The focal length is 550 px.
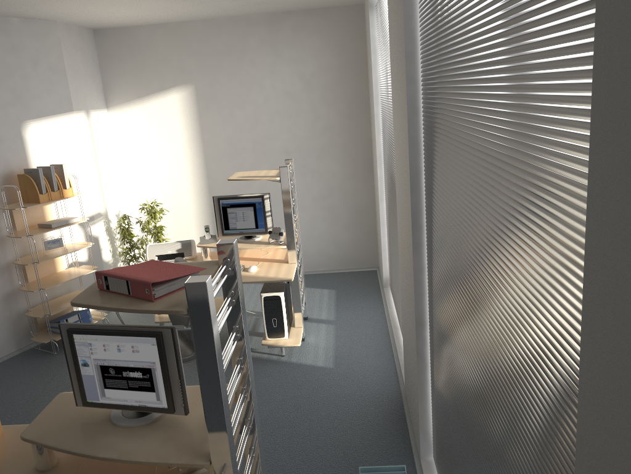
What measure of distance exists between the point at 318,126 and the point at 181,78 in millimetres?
1633

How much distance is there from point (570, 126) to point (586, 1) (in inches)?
7.6

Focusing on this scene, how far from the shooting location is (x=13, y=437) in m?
2.48

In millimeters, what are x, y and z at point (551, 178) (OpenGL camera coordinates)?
(438, 109, -1012)

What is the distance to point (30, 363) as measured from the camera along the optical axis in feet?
16.0

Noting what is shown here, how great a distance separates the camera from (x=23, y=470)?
2.24 metres

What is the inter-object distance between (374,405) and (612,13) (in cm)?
348

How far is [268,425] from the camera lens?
3.66 m

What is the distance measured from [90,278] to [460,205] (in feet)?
16.0

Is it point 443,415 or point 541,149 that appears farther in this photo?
point 443,415

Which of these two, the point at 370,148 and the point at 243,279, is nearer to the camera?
the point at 243,279

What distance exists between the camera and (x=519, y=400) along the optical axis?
1313mm

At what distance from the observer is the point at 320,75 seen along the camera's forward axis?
606 cm

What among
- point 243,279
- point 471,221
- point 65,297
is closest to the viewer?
point 471,221

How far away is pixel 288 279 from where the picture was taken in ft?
14.0

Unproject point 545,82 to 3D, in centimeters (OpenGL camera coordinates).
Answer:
(43, 29, -103)

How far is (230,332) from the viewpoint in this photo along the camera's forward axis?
2.32 meters

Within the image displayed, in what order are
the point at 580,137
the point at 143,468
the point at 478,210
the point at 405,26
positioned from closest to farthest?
the point at 580,137 → the point at 478,210 → the point at 143,468 → the point at 405,26

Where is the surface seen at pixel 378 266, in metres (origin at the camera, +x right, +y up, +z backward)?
(0.76, -0.36, -6.60)

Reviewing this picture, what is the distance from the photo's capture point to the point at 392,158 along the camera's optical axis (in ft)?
14.3

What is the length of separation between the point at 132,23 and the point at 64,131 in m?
1.40

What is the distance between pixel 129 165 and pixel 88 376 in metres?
4.61
